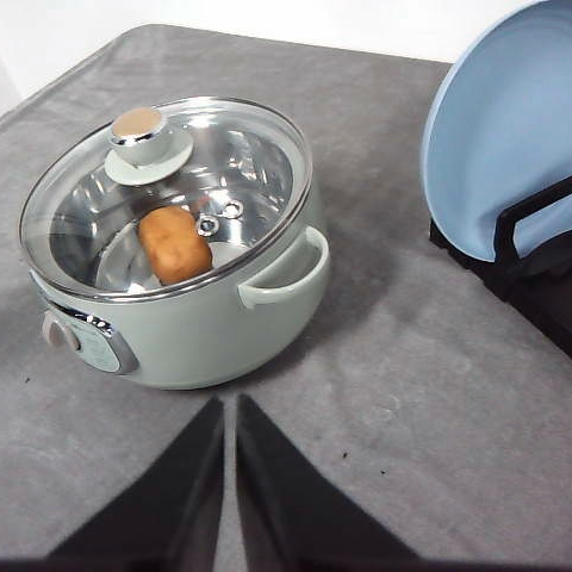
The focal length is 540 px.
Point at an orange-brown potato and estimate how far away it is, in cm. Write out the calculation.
Location: (179, 253)
Edges: (148, 255), (197, 233)
Apparent size = √((197 - 148)² + (255 - 233)²) = 54 px
True size ≈ 4.6 cm
Distance from the camera = focal length × true size / apparent size = 540 × 4.6 / 54 = 46.0 cm
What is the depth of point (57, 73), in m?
1.362
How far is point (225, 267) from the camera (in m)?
0.359
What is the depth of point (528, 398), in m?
0.393
